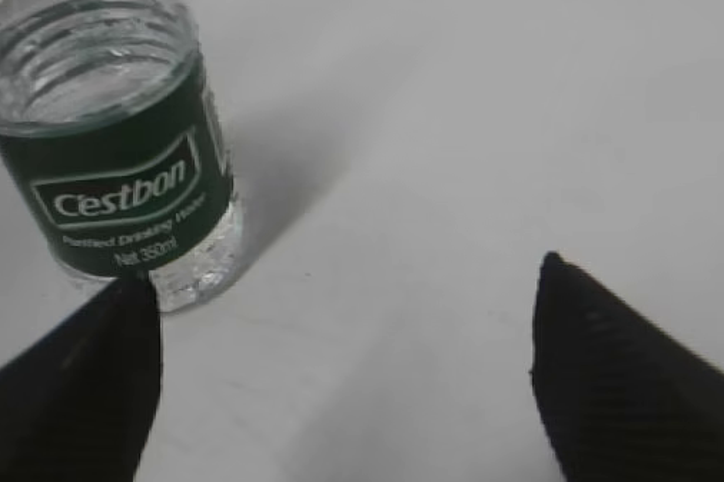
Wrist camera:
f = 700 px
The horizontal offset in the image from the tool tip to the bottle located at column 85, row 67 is 6cm to the left.
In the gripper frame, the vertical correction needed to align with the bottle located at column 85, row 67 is 2cm up.
